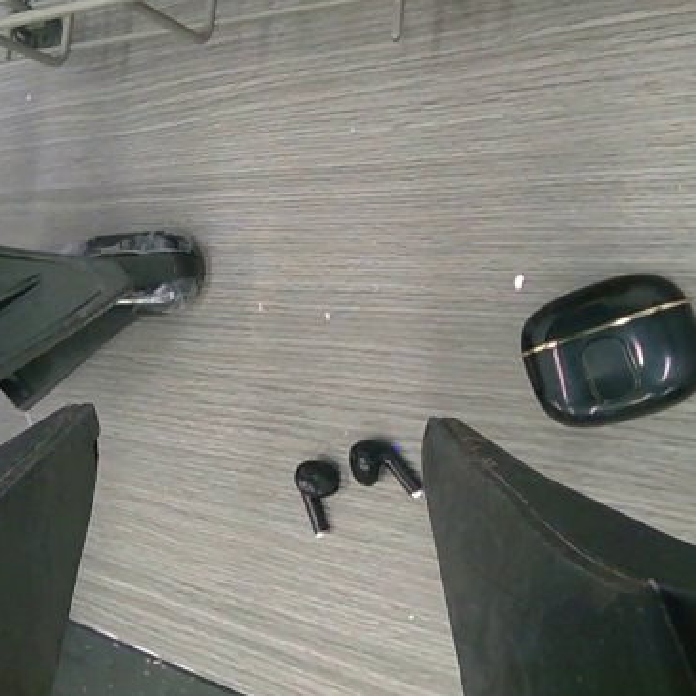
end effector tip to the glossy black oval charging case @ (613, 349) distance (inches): 5.3
